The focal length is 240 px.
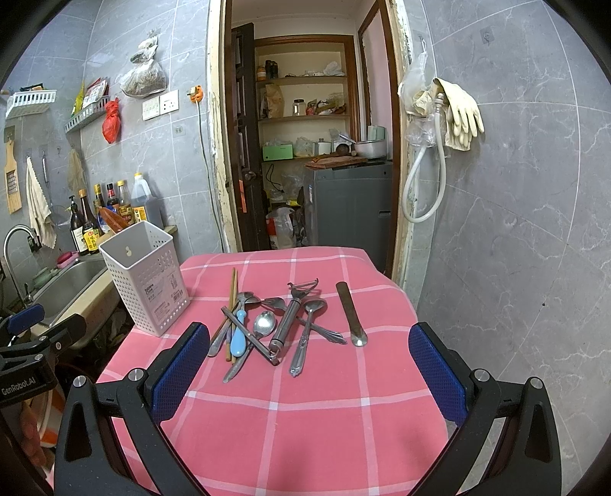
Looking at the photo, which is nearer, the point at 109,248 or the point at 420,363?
the point at 420,363

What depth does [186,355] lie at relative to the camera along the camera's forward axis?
81mm

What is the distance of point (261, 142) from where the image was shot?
188.2cm

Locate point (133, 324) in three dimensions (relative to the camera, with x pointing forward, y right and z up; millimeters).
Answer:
(798, -770, -299)

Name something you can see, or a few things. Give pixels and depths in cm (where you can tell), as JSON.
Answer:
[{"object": "grey tiled wall", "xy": [516, 229]}, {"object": "white perforated utensil holder", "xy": [147, 277], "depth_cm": 29.9}, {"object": "blue-handled spoon", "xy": [240, 332], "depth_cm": 32.2}, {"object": "flat metal scoop", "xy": [351, 315], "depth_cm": 34.8}, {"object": "pink checked tablecloth", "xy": [306, 420], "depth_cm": 20.6}, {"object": "peeler", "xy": [292, 313], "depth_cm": 34.0}]

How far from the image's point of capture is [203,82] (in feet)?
2.008

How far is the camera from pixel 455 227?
715 mm

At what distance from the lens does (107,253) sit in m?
0.275

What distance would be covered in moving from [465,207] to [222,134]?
88.5 cm

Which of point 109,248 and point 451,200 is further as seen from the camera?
point 451,200

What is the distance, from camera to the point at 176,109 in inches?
25.36

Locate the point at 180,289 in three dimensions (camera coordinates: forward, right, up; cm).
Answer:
(37.9, -23.0, -5.9)

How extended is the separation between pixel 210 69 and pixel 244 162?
911 millimetres

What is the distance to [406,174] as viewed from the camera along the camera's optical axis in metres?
0.803

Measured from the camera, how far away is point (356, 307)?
365 mm

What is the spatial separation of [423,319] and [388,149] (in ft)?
3.377

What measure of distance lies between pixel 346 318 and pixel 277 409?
172 millimetres

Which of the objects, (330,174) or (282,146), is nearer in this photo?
(330,174)
